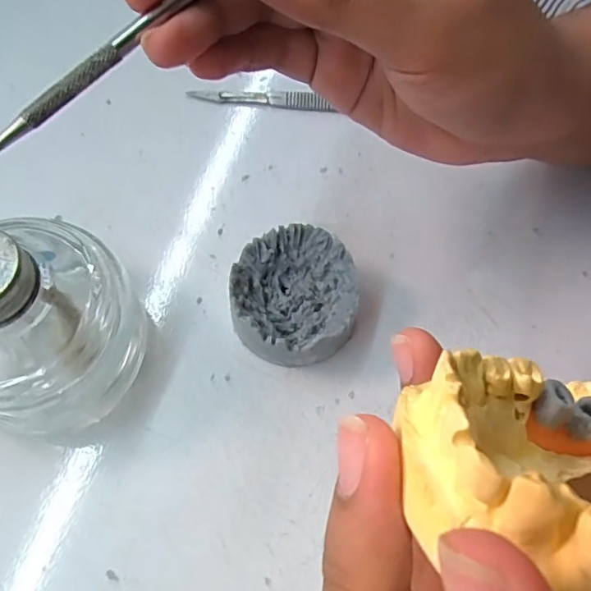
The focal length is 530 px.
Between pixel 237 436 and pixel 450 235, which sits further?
pixel 450 235

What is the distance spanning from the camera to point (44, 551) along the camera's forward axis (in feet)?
0.61

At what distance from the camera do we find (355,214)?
25.2 centimetres

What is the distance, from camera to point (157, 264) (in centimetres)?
23.4

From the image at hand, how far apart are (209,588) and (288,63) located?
18.2 cm

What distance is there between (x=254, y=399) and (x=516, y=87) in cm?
14.4

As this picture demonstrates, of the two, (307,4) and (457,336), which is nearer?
(307,4)

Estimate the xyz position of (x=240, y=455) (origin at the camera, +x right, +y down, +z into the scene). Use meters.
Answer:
(-0.021, 0.062, 0.204)

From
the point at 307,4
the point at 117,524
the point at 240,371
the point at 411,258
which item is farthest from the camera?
the point at 411,258

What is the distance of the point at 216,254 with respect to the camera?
0.781 ft

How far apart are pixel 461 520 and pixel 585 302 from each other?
0.20 meters

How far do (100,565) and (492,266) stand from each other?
0.661 ft

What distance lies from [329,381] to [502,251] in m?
0.10

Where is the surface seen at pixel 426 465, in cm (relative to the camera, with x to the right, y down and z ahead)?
(1.8, 2.3, 7.3)

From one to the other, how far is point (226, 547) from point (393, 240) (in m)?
0.15

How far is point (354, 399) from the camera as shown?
215mm

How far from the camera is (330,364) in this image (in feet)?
0.72

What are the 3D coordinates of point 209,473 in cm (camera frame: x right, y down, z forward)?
(-3.2, 6.7, 20.1)

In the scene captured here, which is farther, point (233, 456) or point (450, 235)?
point (450, 235)

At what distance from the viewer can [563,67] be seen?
0.569 ft

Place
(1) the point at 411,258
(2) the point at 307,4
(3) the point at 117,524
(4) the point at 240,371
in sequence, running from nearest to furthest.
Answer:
(2) the point at 307,4
(3) the point at 117,524
(4) the point at 240,371
(1) the point at 411,258

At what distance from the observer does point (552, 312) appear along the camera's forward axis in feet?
0.77

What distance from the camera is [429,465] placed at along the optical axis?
0.240 feet
